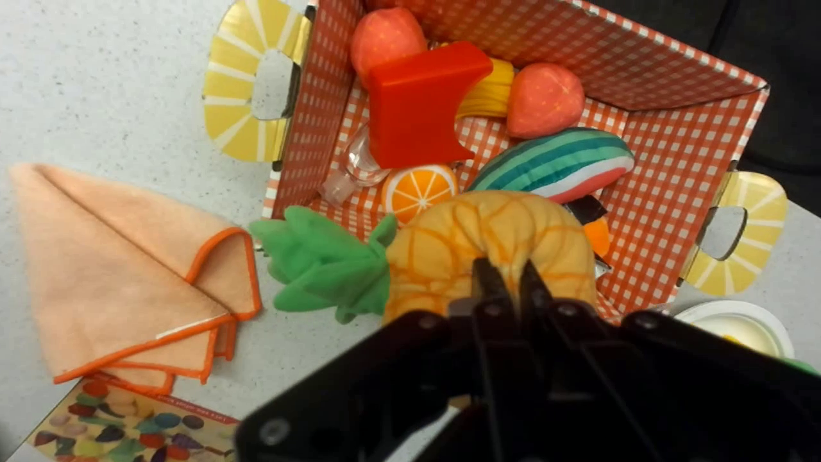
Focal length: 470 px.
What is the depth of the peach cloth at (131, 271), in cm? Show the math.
True size ≈ 14.4 cm
Edges: (121, 379), (140, 188)
Apparent size = sqrt((140 - 121)^2 + (379 - 188)^2) = 192 px
Depth = focal length * true size / apparent size = 470 * 14.4 / 192 = 35.2 cm
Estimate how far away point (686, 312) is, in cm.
41.0
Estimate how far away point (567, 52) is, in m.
0.296
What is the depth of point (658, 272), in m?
0.315
